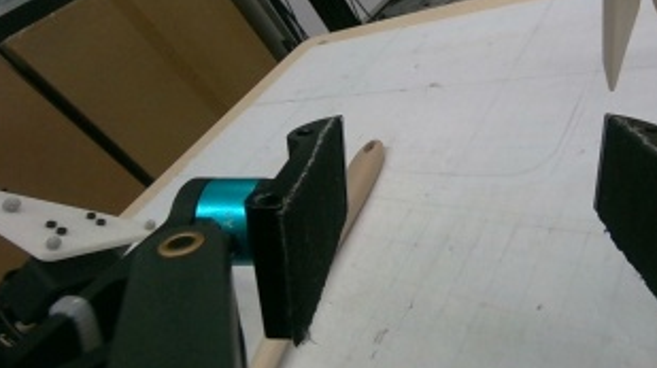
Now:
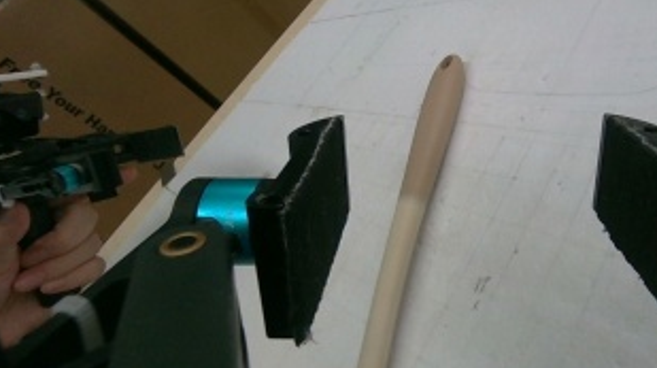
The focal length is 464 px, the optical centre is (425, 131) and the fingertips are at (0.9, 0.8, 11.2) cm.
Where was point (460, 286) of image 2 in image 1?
[362, 338]
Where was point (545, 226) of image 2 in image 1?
[435, 284]
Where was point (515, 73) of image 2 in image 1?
[425, 156]
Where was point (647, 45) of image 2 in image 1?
[526, 136]
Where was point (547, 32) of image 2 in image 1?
[453, 123]
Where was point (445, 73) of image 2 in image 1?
[367, 155]
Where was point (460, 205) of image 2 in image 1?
[369, 268]
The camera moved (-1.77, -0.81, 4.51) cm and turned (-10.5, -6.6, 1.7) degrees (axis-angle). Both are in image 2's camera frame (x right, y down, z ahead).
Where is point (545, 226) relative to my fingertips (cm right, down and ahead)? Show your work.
Same point in image 1: (435, 284)
Lens distortion: small
Corrected for the turn = (435, 284) rotated by (10.5, 6.6, -1.7) degrees = (491, 194)
Parallax in x = 491 − 545 = -54 px
Pixels from centre = 491 − 425 = 66 px
Depth = (focal length × move right − pixels from centre × move ahead) ÷ parallax = (464 × (-1.77) − 66 × 4.51) ÷ (-54) = (-821.28 − 297.66) ÷ (-54) = -1118.94 ÷ (-54) = 20.7 cm
Right of the camera = (x − centre x) × depth ÷ focal length = (545 − 425) × 20.7 ÷ 464 = 5.4 cm
Down from the camera = (y − centre y) × depth ÷ focal length = (226 − 131) × 20.7 ÷ 464 = 4.2 cm
Offset = (right, down, depth) − fingertips = (5.4, 4.2, 20.7) − (0.9, 0.8, 11.2) = (4.5, 3.4, 9.5) cm
Between the fingers? no
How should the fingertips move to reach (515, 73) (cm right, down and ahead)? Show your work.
Same point in image 1: (425, 156)
Lens distortion: small
Corrected for the turn = (425, 156) rotated by (10.5, 6.6, -1.7) degrees = (478, 70)
Parallax in x = 478 − 515 = -37 px
Pixels from centre = 478 − 425 = 53 px
Depth = (focal length × move right − pixels from centre × move ahead) ÷ parallax = (464 × (-1.77) − 53 × 4.51) ÷ (-37) = (-821.28 − 239.03) ÷ (-37) = -1060.31 ÷ (-37) = 28.7 cm
Right of the camera = (x − centre x) × depth ÷ focal length = (515 − 425) × 28.7 ÷ 464 = 5.6 cm
Down from the camera = (y − centre y) × depth ÷ focal length = (73 − 131) × 28.7 ÷ 464 = -3.6 cm
Offset = (right, down, depth) − fingertips = (5.6, -3.6, 28.7) − (0.9, 0.8, 11.2) = (4.7, -4.4, 17.5) cm
Between the fingers? no
